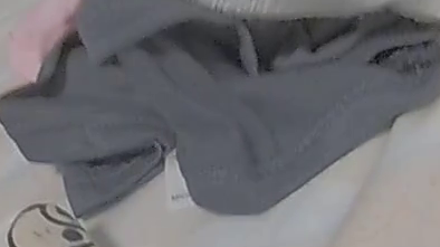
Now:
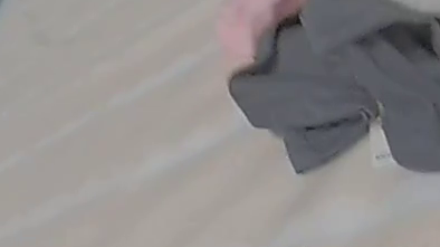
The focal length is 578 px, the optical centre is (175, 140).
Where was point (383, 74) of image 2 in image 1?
[178, 91]
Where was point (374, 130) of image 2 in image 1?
[170, 164]
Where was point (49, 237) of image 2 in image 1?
out of view
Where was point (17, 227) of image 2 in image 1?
out of view
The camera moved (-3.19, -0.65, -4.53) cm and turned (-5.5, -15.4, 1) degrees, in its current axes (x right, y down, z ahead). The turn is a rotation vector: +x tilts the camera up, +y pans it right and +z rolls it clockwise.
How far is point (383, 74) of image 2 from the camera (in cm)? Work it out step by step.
Match in image 1: (178, 91)
Lens distortion: too large to triangulate
Depth ≈ 20.0 cm
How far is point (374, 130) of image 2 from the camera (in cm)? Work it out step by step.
Match in image 1: (170, 164)
Lens distortion: too large to triangulate
Depth ≈ 22.2 cm
